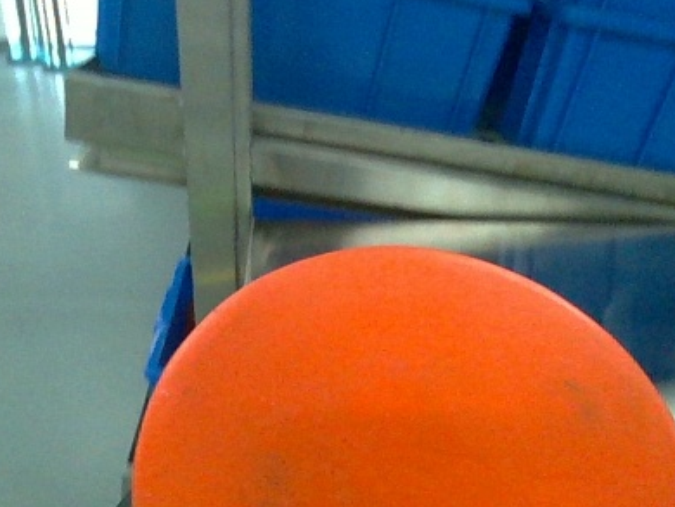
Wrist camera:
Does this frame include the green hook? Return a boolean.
False

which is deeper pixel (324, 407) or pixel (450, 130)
Pixel (450, 130).

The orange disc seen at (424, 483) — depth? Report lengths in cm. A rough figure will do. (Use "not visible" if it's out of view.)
About 6 cm.

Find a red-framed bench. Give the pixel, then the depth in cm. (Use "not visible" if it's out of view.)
not visible

